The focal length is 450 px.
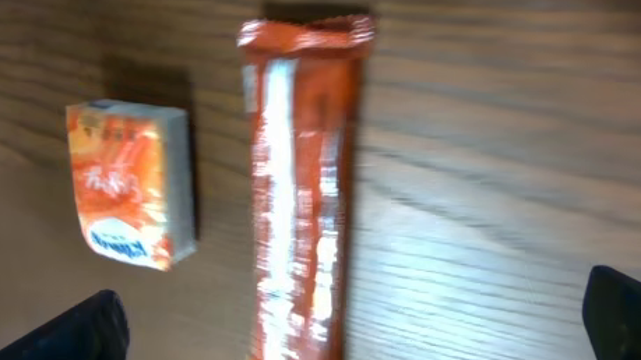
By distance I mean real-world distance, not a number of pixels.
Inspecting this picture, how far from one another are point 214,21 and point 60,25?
93 millimetres

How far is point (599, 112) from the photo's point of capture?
0.476 ft

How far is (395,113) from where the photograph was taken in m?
0.173

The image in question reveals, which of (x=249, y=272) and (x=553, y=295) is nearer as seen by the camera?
(x=553, y=295)

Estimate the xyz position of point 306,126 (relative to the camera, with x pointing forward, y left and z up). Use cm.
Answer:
(17.3, 0.5, 2.1)

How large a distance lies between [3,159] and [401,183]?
0.246 meters

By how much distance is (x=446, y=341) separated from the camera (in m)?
0.196

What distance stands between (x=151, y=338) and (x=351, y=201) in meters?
0.163

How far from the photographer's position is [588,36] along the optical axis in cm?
14.0

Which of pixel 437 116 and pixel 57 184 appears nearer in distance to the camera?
pixel 437 116

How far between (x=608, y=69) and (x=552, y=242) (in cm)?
6.4

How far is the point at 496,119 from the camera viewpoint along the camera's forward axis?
15.9cm

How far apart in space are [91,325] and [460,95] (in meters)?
0.133

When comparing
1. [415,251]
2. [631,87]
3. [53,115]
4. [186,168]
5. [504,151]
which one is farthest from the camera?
[53,115]

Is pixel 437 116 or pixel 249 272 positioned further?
pixel 249 272

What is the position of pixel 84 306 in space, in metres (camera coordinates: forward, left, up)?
(0.083, 0.041, -0.022)

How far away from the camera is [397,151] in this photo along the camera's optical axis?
0.178 m

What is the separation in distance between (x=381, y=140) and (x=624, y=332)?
4.52 inches

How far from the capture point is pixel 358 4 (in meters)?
0.166

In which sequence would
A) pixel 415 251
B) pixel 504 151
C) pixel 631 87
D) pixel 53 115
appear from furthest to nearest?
pixel 53 115
pixel 415 251
pixel 504 151
pixel 631 87

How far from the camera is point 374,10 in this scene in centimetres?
16.4

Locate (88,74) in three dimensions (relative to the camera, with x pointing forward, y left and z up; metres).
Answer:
(0.231, 0.117, 0.054)

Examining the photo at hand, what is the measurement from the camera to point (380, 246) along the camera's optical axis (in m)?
0.194
